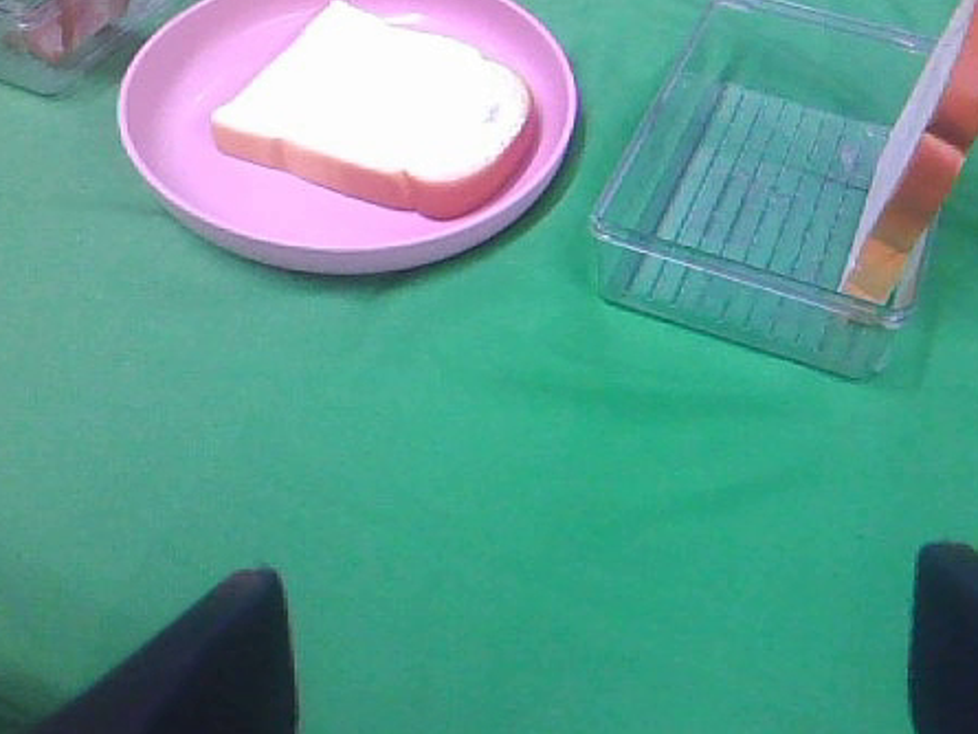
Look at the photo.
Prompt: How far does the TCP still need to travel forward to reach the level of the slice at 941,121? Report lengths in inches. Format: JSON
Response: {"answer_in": 11.7}

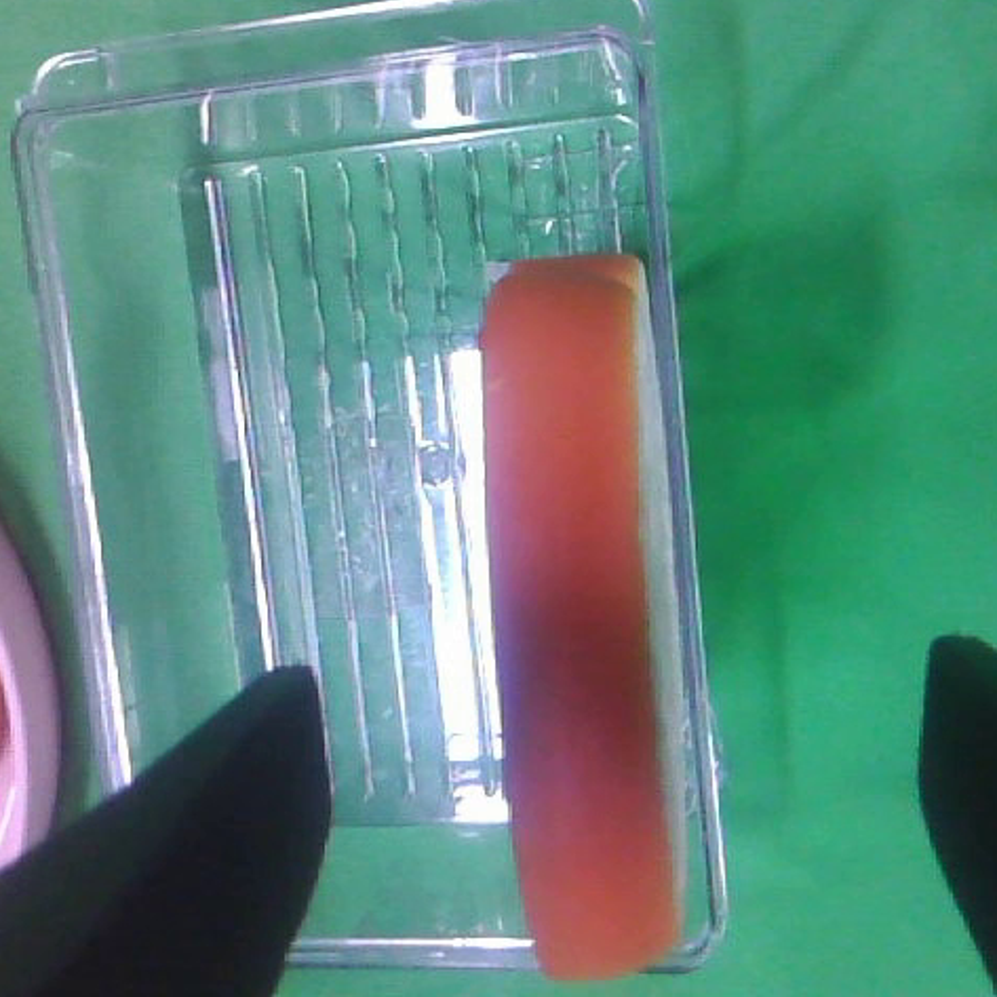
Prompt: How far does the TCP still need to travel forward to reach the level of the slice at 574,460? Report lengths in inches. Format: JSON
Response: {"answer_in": 0.9}

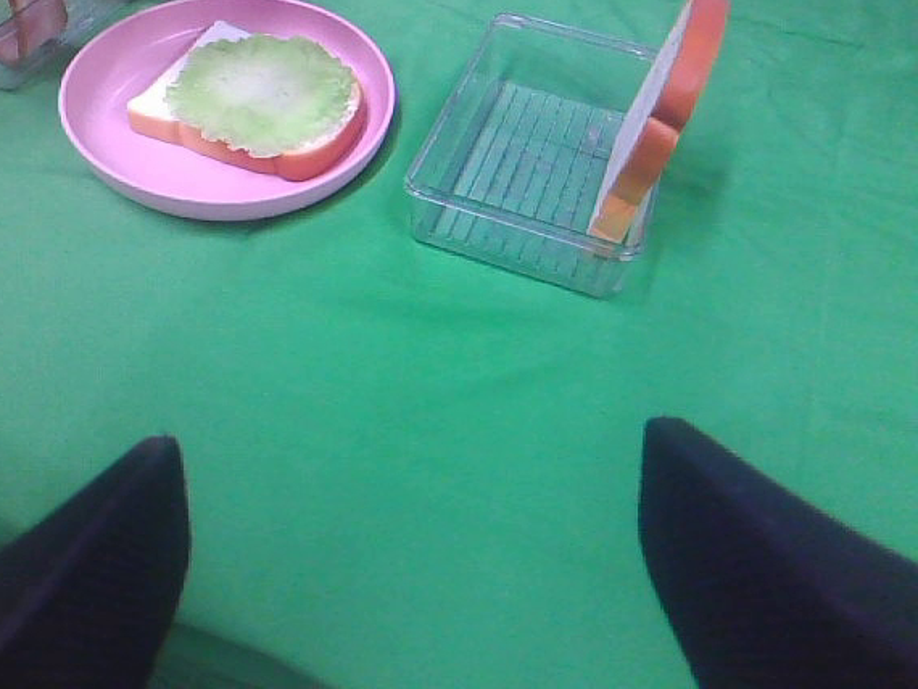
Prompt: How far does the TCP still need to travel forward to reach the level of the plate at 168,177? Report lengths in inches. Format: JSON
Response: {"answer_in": 14.9}

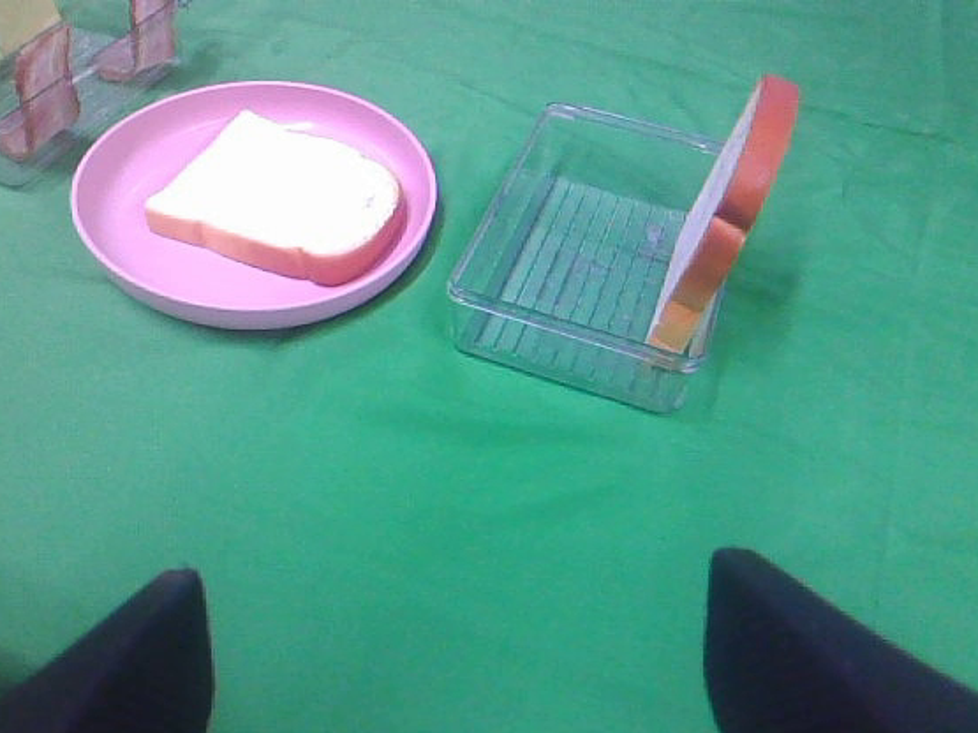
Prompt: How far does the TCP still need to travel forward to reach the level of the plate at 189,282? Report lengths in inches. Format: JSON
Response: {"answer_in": 15.0}

